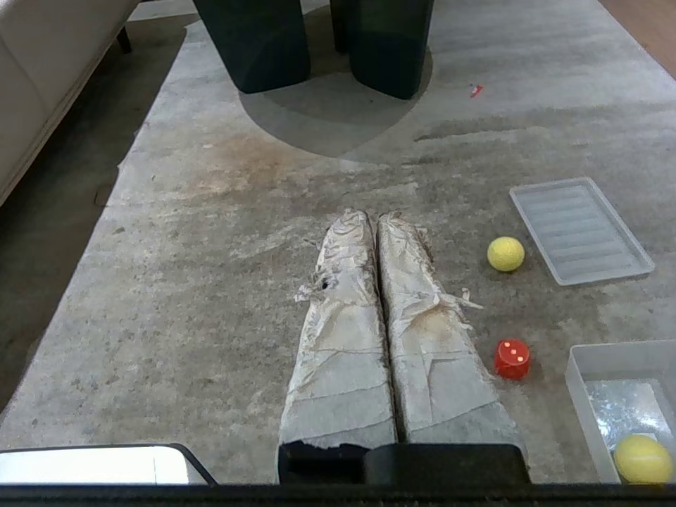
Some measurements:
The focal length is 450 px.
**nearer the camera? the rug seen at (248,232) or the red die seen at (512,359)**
red die

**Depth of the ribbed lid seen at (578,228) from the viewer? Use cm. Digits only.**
91.6

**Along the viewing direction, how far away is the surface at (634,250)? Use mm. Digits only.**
865

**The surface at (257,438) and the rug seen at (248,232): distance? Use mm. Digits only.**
459

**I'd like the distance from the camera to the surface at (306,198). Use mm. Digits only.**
1066

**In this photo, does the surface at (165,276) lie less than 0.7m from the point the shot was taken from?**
no

